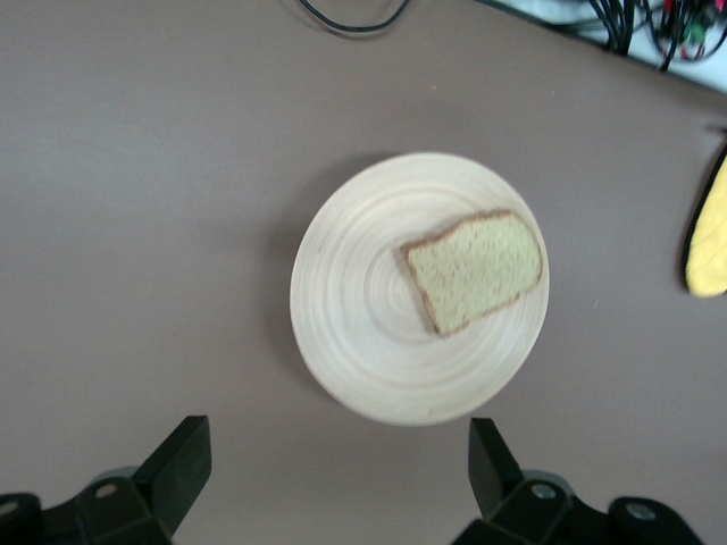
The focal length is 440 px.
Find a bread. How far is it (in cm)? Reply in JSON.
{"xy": [473, 269], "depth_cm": 49.8}
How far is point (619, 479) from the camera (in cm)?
65.7
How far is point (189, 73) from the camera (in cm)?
42.7
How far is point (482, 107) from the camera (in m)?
0.512
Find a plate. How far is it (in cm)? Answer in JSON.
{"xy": [369, 345], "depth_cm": 50.5}
